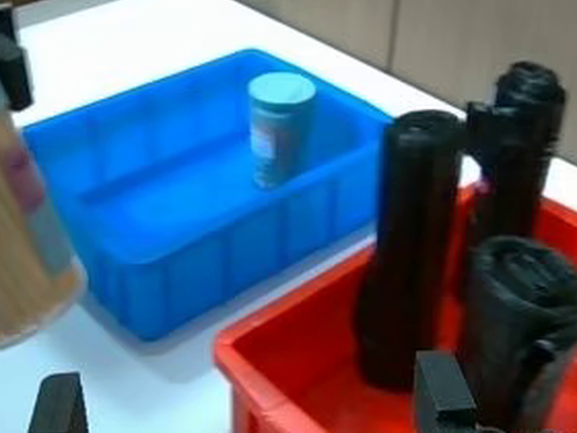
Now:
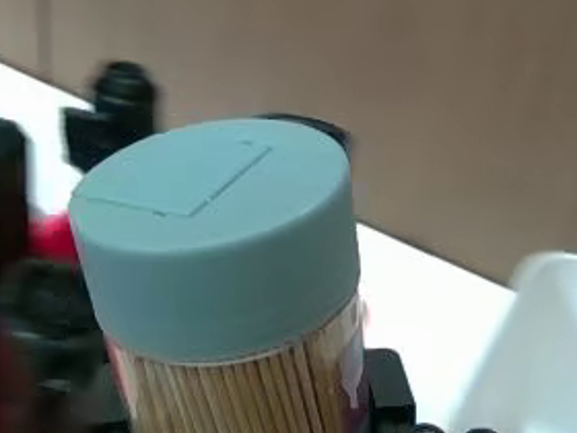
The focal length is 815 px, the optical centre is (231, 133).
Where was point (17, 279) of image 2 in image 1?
[489, 251]
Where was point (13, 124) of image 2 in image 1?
[451, 115]
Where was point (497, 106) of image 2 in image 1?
out of view
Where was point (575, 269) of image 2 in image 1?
out of view
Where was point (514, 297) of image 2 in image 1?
out of view
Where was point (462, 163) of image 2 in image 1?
out of view
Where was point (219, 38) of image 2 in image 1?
out of view
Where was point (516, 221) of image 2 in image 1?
out of view
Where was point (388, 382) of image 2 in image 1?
on the gripper
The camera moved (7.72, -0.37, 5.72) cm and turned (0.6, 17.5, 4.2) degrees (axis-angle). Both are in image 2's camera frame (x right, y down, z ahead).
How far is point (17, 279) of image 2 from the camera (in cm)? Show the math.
In image 1: (489, 251)
Lens distortion: small
Corrected for the turn = (489, 251) rotated by (-0.6, -17.5, -4.2) degrees = (240, 244)
Disparity in x = 240 − 17 = 223 px
Pixels from centre = 240 − 231 = 9 px
Depth = (focal length × move right − pixels from centre × move ahead) / disparity = (815 × 7.72 − 9 × 5.72) / 223 = (6291.8 − 51.48) / 223 = 6240.32 / 223 = 28.0 cm
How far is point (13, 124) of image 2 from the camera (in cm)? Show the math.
In image 1: (451, 115)
Lens distortion: small
Corrected for the turn = (451, 115) rotated by (-0.6, -17.5, -4.2) degrees = (196, 118)
Disparity in x = 196 − 13 = 183 px
Pixels from centre = 196 − 231 = -35 px
Depth = (focal length × move right − pixels from centre × move ahead) / disparity = (815 × 7.72 − (-35) × 5.72) / 183 = (6291.8 − (-200.2)) / 183 = 6492 / 183 = 35.5 cm
